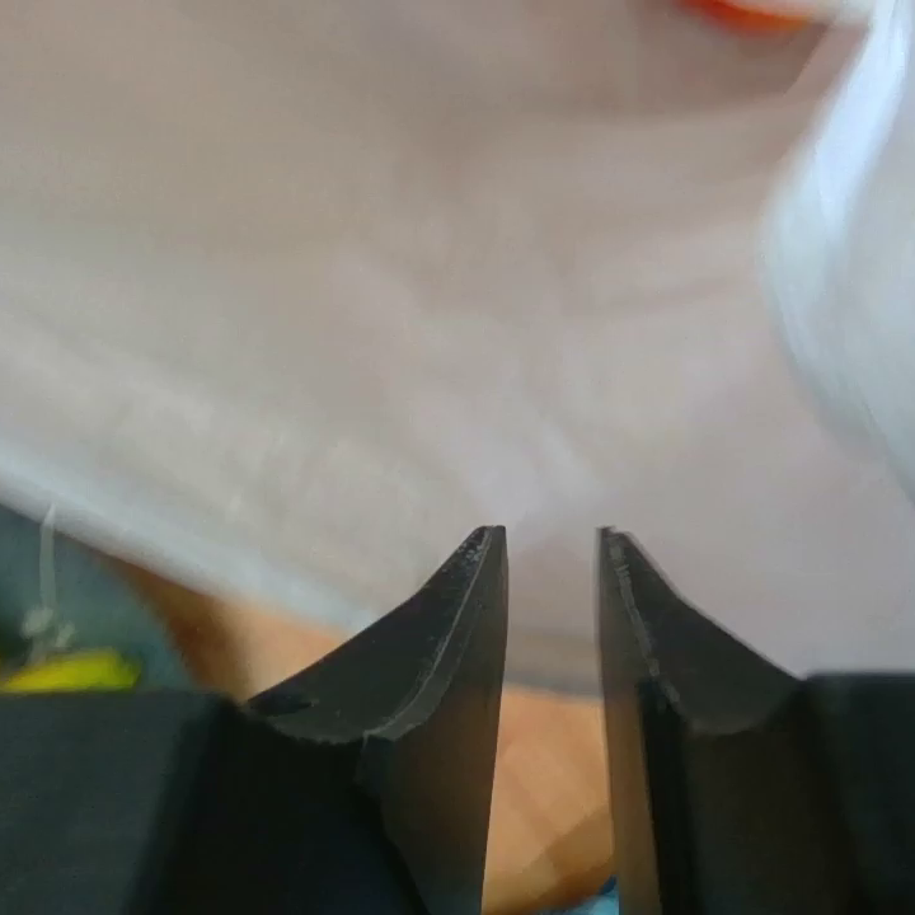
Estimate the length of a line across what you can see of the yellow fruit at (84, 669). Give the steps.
Actual span: about 3.6 cm
Opposite edges: (16, 672), (137, 668)
Span in the image = sqrt((137 - 16)^2 + (672 - 668)^2) = 121 px
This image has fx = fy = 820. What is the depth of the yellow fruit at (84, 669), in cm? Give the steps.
Distance from the camera = focal length * actual span / span in the image = 820 * 3.6 / 121 = 24.4 cm
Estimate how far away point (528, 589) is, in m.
0.285
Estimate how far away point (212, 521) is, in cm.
26.9
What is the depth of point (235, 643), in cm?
26.9
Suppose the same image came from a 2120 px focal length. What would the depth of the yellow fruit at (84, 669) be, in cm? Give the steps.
Distance from the camera = focal length * actual span / span in the image = 2120 * 3.6 / 121 = 63.1 cm
